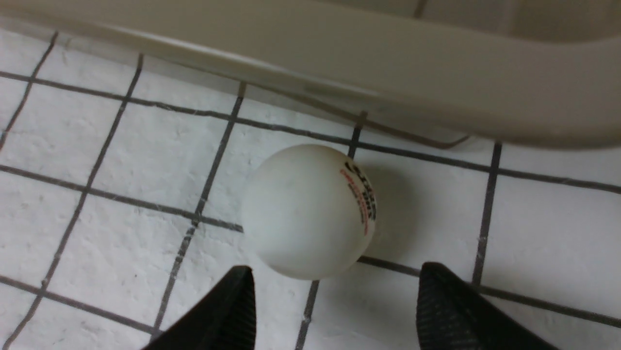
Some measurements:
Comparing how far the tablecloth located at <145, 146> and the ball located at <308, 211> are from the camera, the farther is the tablecloth.
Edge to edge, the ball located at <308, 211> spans 0.037 m.
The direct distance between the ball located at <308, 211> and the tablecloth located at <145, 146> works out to 0.088 m.
